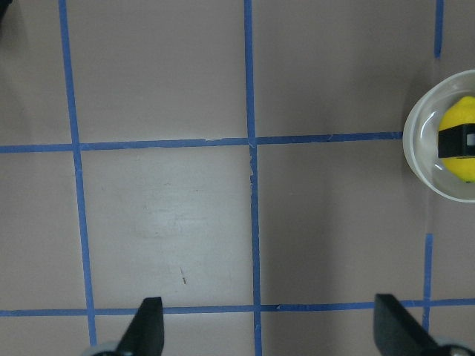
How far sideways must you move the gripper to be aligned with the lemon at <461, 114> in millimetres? right: 242
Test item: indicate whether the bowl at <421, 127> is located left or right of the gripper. right
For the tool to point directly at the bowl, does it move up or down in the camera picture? up
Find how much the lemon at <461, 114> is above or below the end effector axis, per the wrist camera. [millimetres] up: 105
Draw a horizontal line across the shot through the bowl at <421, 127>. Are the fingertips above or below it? below
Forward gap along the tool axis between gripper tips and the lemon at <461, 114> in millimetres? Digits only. 253
